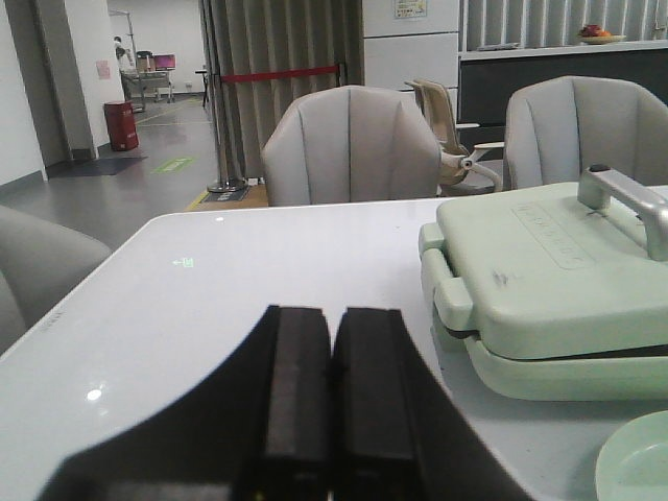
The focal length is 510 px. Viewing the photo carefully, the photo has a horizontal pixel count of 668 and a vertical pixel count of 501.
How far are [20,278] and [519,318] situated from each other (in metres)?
0.640

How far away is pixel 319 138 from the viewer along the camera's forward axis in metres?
1.423

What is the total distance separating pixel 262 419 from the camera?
7.7cm

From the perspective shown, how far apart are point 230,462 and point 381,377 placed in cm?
3.2

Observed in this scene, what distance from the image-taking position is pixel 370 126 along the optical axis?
1412mm

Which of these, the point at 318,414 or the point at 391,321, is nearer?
the point at 318,414

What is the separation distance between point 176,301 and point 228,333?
0.364 feet

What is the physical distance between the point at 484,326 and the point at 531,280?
0.179ft

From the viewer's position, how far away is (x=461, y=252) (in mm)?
451

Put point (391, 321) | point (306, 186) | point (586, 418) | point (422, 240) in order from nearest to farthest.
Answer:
point (391, 321) < point (586, 418) < point (422, 240) < point (306, 186)

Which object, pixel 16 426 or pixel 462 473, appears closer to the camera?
pixel 462 473

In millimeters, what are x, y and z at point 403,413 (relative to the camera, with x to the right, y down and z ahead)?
(11, 29, 79)

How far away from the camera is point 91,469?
61 millimetres

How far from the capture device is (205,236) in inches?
32.43

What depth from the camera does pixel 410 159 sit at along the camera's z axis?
135.3 centimetres

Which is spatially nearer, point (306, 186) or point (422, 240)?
point (422, 240)

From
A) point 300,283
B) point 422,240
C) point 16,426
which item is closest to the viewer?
point 16,426

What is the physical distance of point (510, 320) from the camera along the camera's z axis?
346mm

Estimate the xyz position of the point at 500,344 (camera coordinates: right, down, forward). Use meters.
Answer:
(0.113, 0.080, 0.351)

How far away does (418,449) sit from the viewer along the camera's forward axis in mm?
72

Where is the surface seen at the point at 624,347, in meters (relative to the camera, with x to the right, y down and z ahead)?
(0.192, 0.079, 0.342)

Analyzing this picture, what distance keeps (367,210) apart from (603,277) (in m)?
0.549

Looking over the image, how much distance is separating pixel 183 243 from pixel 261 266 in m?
0.177
